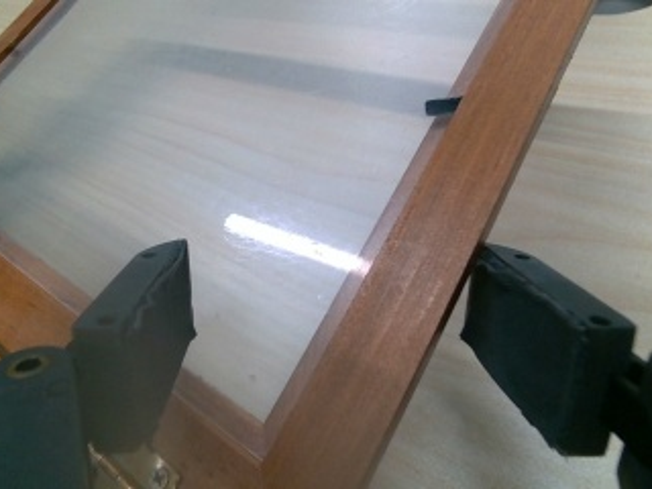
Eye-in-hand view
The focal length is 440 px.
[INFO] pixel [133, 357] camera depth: 6.9 centimeters
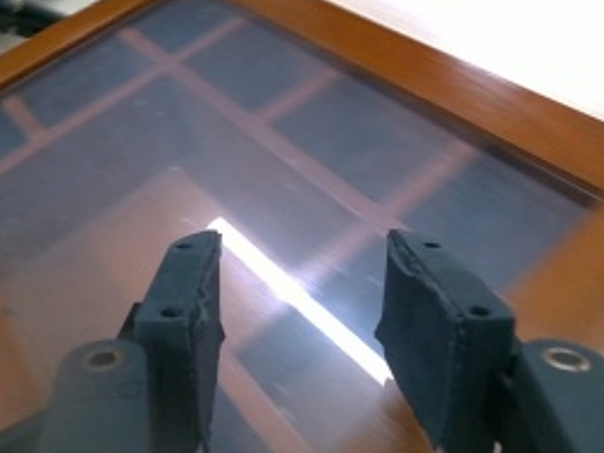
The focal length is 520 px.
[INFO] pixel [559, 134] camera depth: 17.7 centimeters
